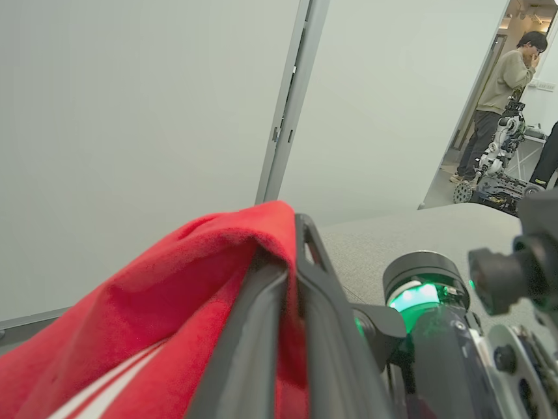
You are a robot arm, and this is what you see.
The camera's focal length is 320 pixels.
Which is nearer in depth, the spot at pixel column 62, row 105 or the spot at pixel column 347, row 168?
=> spot at pixel column 62, row 105
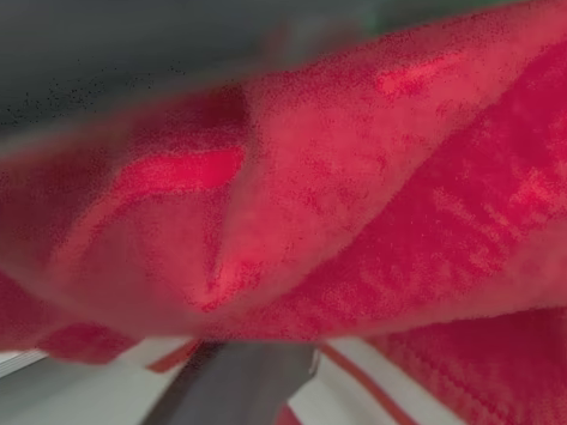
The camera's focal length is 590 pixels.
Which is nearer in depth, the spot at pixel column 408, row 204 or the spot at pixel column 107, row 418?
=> spot at pixel column 408, row 204
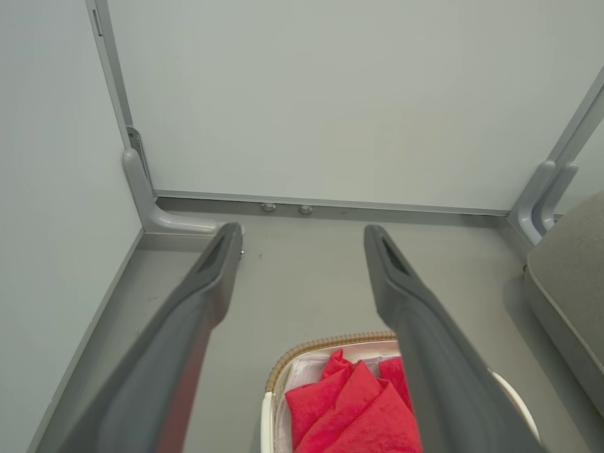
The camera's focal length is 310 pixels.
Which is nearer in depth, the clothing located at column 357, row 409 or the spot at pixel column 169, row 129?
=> clothing located at column 357, row 409
